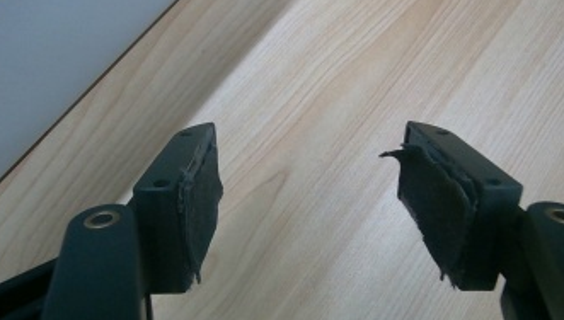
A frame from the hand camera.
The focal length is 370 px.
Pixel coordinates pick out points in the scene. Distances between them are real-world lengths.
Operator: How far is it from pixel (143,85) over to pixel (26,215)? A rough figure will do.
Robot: 7 cm
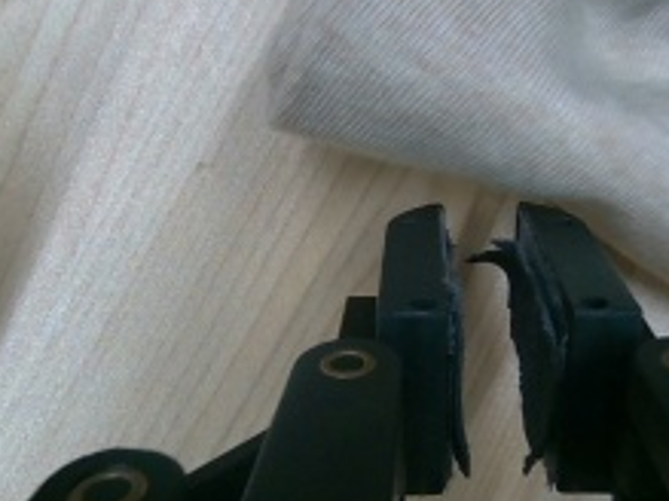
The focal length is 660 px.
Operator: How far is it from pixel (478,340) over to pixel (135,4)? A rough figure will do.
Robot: 8 cm
